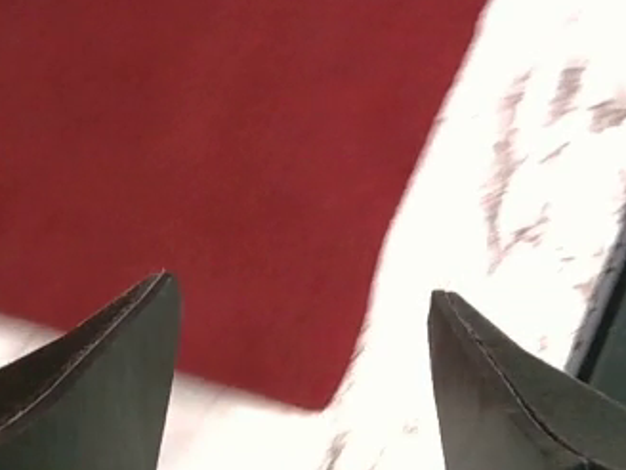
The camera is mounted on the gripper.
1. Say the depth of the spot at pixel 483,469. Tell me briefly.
Estimated at 9.7cm.
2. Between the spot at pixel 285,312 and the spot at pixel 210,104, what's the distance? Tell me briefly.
Roughly 7.5cm.
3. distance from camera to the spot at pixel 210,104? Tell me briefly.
Looks like 24.4cm.
